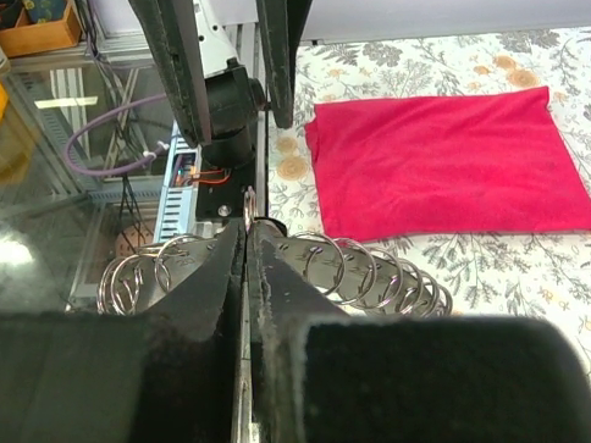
### What size is the magenta cloth along its longest edge? A rough figure will do.
30 cm

